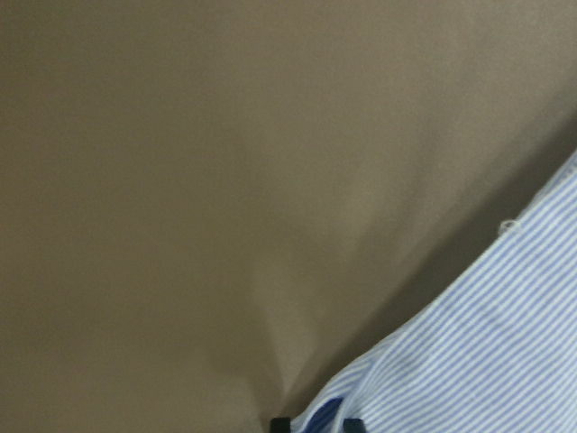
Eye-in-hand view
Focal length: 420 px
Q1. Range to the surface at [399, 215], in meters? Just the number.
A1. 0.152

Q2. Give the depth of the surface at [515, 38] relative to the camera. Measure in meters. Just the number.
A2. 0.149

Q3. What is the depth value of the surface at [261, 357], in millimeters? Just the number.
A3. 154

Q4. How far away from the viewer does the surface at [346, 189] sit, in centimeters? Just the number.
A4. 15.0

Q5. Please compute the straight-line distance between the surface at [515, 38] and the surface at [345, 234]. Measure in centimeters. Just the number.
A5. 9.3

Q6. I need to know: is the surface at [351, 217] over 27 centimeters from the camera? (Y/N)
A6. N

